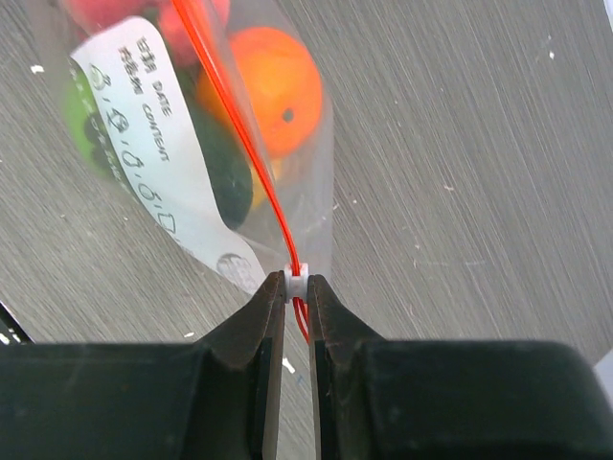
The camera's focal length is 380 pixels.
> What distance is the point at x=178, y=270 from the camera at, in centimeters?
31.7 centimeters
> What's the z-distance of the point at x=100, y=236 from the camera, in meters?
0.295 meters
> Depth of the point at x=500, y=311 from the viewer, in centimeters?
43.8 centimeters
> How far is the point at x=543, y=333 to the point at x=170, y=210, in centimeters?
48.4 centimeters
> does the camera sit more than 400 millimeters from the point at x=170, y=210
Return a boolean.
false
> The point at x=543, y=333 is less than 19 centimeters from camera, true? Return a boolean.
false
